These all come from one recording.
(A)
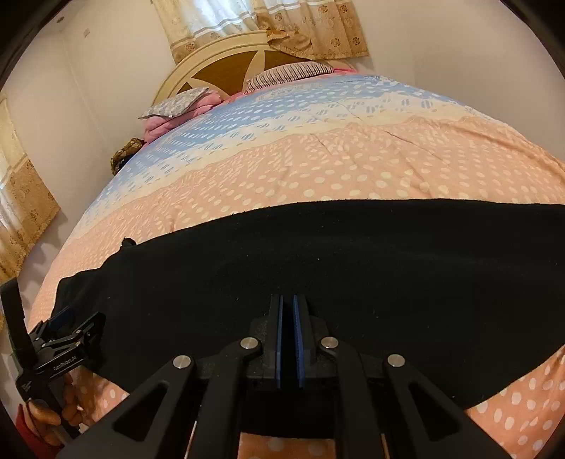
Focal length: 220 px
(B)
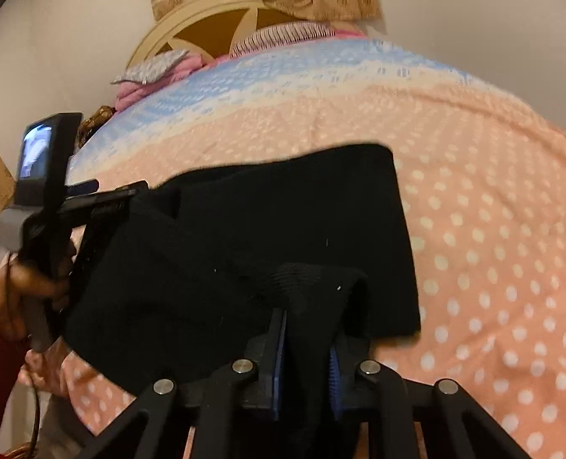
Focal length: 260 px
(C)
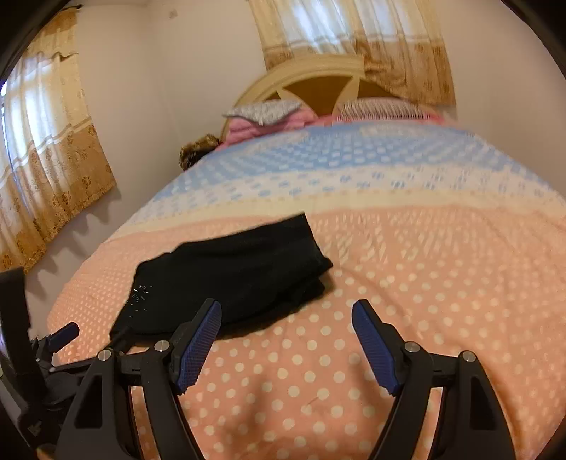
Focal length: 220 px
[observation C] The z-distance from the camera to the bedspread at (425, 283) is 18.2 cm.
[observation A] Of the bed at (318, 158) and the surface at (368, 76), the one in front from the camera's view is the bed at (318, 158).
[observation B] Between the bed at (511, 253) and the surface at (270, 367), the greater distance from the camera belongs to the bed at (511, 253).
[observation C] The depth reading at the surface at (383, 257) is 23.3 cm.
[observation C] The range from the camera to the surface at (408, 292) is 18.1 cm.
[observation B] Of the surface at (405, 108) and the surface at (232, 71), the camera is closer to the surface at (405, 108).
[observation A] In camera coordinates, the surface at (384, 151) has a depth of 20.5 cm.
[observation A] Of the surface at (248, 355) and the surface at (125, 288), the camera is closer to the surface at (248, 355).
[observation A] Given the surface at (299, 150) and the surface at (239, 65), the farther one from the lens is the surface at (239, 65).
